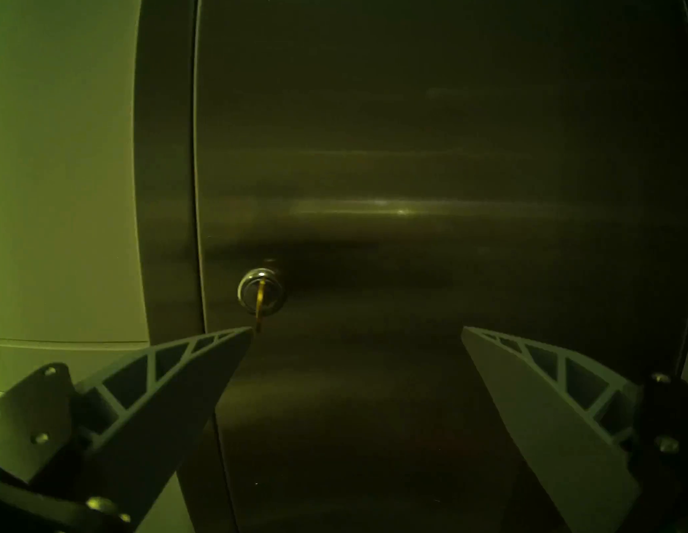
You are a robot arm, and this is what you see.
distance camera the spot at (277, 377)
Depth: 15.7 cm.
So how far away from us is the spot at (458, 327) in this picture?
Looks like 17.4 cm.
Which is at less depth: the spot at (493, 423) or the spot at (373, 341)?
Closer: the spot at (373, 341)
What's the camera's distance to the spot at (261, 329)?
Roughly 15.0 cm.
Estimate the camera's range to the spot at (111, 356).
Its depth is about 14.4 cm.
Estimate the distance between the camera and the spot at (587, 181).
Around 17.4 cm.
